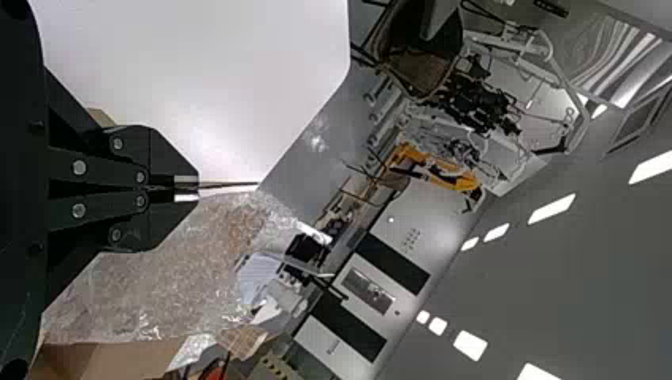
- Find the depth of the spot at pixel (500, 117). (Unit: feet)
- 9.0 ft
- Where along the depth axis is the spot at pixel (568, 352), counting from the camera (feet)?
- 9.4 ft
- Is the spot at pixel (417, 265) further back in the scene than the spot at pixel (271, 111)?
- yes
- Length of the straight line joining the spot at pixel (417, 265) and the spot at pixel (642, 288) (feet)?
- 22.2 ft
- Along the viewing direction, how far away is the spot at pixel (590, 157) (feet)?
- 16.9 ft
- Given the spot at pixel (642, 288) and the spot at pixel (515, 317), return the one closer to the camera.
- the spot at pixel (642, 288)
